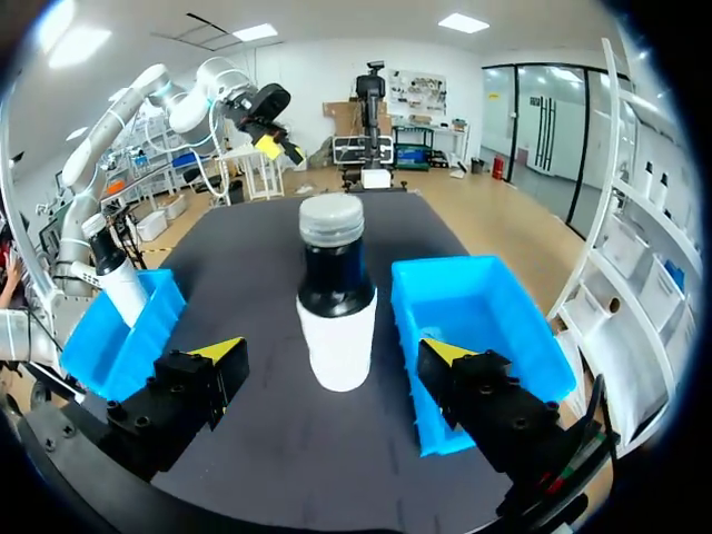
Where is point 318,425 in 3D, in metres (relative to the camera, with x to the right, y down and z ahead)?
(-0.025, 0.170, 0.199)

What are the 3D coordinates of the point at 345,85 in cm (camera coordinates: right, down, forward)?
(4.0, -307.2, 328.6)

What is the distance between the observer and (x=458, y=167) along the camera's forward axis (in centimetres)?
381.5

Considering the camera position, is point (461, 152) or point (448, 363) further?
point (461, 152)

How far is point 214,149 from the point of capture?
0.493 m

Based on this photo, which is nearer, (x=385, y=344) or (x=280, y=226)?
(x=385, y=344)

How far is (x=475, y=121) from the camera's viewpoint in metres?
3.657

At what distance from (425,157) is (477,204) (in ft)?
5.573

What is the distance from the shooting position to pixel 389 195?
681 mm

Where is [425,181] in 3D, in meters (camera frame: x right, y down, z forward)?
(1.192, -1.139, 3.134)

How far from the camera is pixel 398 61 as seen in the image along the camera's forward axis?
3.021m

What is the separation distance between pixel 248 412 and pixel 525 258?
222.0 cm

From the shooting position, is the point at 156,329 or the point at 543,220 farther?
the point at 543,220

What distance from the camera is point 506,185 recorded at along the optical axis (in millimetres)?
3152

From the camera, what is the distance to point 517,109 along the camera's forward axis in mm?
2582

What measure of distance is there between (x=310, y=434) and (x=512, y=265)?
6.498 ft

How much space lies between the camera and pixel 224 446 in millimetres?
166

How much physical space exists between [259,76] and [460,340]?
463.7 centimetres

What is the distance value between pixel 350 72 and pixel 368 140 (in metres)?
2.164

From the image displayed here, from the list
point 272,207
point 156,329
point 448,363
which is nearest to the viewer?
point 448,363

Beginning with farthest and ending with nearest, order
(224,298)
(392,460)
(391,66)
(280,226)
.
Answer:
1. (391,66)
2. (280,226)
3. (224,298)
4. (392,460)

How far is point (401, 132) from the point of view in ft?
12.146

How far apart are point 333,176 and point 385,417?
3.514 metres
